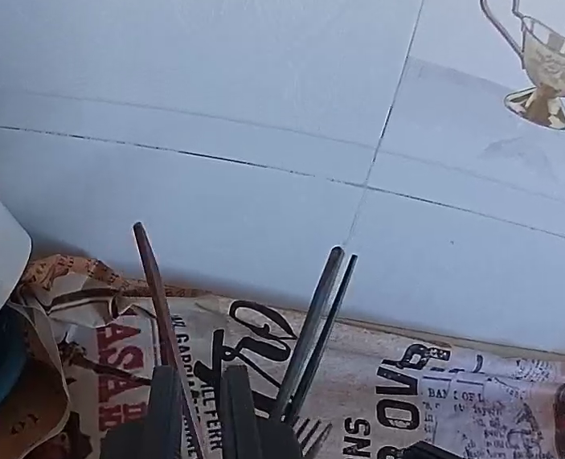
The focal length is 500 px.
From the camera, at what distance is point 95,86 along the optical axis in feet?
0.948

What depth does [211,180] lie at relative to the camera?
33.2cm

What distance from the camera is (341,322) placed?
1.237ft

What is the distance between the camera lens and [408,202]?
13.27 inches

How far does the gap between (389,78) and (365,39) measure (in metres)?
0.028

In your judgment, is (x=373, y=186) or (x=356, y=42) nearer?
(x=356, y=42)

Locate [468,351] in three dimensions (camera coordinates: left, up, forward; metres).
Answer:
(-0.160, -0.099, 0.389)

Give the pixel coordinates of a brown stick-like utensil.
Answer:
(160, 303)

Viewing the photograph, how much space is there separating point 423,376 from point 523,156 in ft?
0.725

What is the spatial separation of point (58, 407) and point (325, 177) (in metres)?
0.241

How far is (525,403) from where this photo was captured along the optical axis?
17.04 inches

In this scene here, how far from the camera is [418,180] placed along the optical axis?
325 mm

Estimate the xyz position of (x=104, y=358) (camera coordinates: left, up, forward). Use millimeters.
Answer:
(144, -105, 376)

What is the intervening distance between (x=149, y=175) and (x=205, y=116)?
0.202 ft

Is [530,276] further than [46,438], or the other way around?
[530,276]

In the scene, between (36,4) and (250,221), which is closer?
(36,4)

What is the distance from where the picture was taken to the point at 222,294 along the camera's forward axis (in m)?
0.396

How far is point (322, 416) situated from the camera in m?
0.381
